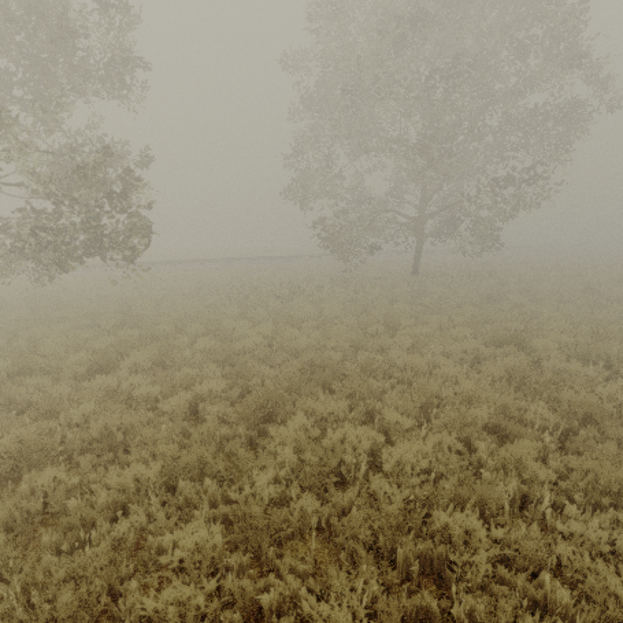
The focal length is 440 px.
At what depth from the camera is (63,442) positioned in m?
6.63

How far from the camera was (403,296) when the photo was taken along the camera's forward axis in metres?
19.0

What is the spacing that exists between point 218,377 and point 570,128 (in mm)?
22598

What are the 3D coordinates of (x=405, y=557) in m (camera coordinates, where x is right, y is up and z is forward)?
(0.94, -2.48, 4.27)

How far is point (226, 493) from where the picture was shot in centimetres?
522

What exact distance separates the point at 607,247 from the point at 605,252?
12542 mm

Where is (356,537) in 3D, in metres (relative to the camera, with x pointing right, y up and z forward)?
(0.49, -2.50, 4.67)

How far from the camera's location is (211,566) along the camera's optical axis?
13.9 ft

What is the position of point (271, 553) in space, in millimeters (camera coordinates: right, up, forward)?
(-424, -2561, 4362)

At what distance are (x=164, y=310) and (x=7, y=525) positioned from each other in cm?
1196

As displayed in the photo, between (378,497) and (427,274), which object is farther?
(427,274)

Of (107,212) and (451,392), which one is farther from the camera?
(107,212)

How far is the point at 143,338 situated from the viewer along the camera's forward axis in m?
12.3

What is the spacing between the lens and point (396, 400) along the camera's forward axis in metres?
8.00

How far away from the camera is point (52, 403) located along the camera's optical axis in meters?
7.82

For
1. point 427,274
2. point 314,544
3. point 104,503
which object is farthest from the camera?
point 427,274

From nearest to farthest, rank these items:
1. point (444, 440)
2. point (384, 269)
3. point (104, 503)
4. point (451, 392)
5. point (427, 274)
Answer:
point (104, 503) → point (444, 440) → point (451, 392) → point (427, 274) → point (384, 269)

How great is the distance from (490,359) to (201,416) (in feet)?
22.5

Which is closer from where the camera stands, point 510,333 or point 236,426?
point 236,426

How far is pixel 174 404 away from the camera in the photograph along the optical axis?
719 cm

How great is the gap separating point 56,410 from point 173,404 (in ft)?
7.37
